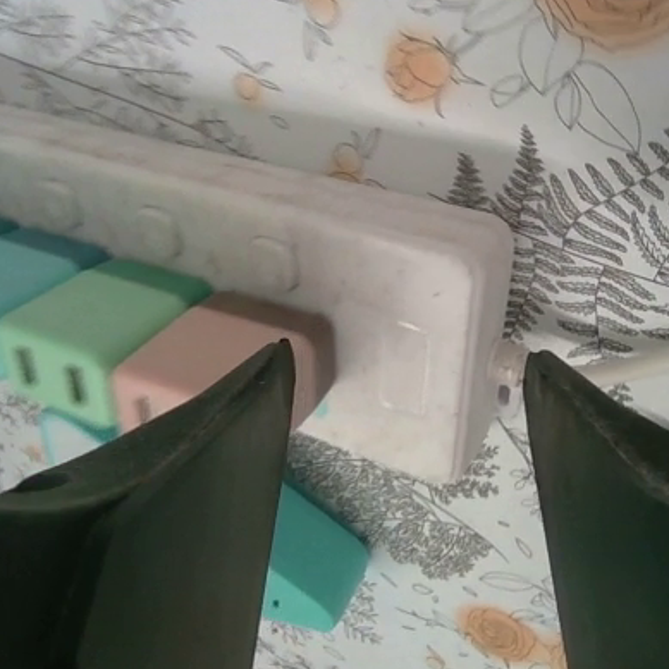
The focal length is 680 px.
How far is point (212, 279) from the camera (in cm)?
20.3
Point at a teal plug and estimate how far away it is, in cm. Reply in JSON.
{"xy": [319, 561], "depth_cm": 25.3}
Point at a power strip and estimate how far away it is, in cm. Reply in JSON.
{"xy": [406, 272], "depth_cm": 17.1}
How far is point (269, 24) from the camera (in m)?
0.194
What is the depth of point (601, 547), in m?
0.087
